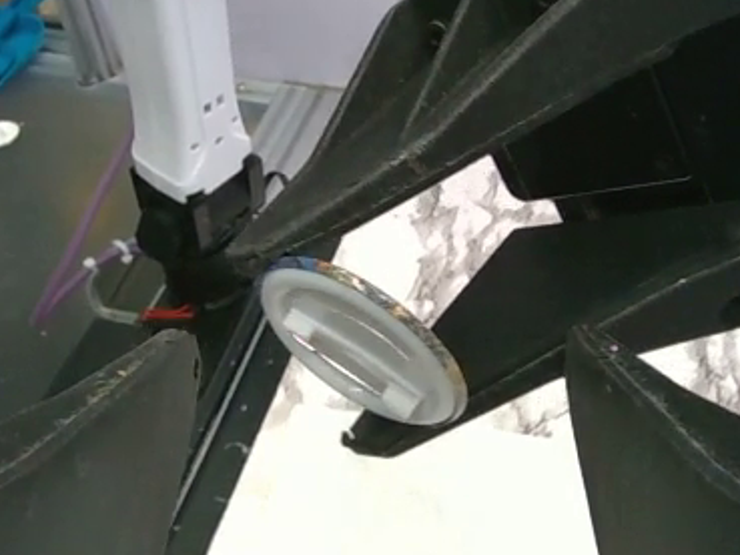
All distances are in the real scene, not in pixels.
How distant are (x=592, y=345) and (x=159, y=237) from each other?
475 millimetres

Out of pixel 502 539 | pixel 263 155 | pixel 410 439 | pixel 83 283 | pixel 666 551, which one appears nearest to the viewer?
pixel 666 551

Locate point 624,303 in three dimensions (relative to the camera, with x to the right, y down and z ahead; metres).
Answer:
(0.048, 0.005, 0.145)

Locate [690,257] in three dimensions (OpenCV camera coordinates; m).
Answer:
(0.061, -0.004, 0.147)

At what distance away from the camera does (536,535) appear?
1.629 feet

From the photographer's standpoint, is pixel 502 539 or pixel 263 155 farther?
pixel 263 155

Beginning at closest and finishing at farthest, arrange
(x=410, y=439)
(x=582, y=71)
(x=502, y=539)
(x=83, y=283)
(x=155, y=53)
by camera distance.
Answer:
(x=582, y=71) < (x=410, y=439) < (x=155, y=53) < (x=502, y=539) < (x=83, y=283)

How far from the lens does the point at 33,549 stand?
0.285ft

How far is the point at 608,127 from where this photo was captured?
16.9cm

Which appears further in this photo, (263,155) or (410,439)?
(263,155)

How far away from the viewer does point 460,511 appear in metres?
0.510

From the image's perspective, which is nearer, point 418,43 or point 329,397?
point 418,43

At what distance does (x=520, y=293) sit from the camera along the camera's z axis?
0.166 metres

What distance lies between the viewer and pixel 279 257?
0.443 ft

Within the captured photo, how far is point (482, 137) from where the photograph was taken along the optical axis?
13.0cm

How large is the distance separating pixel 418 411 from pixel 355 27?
690 mm

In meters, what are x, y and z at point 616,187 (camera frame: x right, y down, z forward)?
(0.056, -0.020, 0.175)

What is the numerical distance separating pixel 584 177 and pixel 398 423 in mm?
75

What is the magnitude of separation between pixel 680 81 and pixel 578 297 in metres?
0.047

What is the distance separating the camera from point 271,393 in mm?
585

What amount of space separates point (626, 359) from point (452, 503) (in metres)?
0.416

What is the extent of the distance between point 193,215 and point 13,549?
46.3 cm

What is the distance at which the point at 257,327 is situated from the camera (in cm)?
62.8
